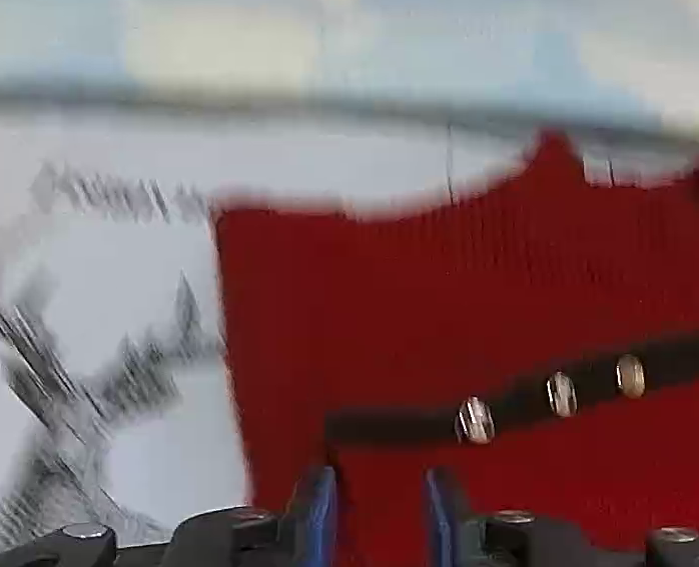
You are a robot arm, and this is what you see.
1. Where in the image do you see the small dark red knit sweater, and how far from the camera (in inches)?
(605, 314), 13 inches
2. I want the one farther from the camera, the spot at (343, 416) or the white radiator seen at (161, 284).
Not in view.
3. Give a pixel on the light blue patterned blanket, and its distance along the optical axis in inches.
(405, 24), 19 inches
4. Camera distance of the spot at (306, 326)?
12 inches.
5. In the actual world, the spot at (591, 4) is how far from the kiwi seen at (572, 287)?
Can't see any kiwi.
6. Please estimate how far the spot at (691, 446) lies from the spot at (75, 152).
14 inches.
